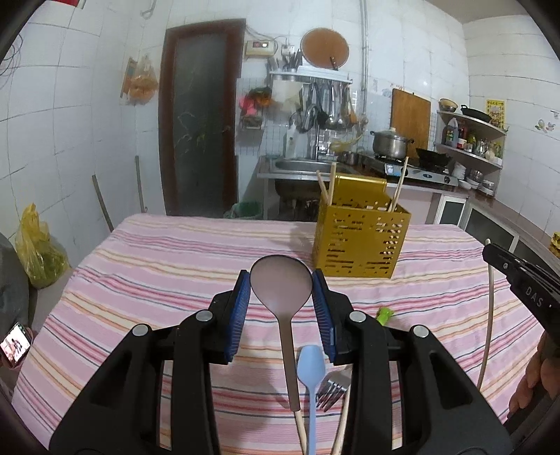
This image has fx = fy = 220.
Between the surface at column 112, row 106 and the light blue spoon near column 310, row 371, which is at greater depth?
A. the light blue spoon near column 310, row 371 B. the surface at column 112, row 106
B.
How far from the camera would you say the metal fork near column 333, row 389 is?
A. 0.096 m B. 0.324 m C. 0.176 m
C.
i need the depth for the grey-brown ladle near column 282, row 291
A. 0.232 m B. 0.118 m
B.
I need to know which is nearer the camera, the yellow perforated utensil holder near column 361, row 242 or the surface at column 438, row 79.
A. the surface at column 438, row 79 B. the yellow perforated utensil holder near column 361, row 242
B.
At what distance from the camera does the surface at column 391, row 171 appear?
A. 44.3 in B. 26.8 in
A.
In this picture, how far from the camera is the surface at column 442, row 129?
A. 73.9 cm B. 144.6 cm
B.
